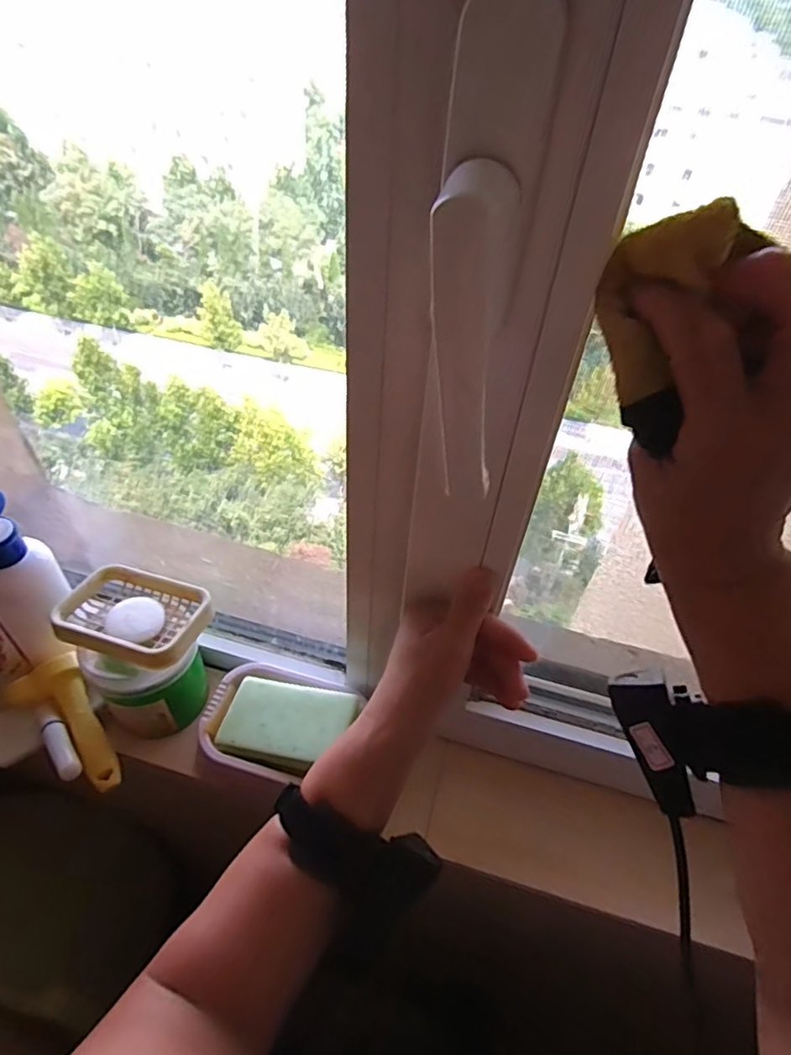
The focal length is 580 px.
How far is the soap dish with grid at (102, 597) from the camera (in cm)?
51.0
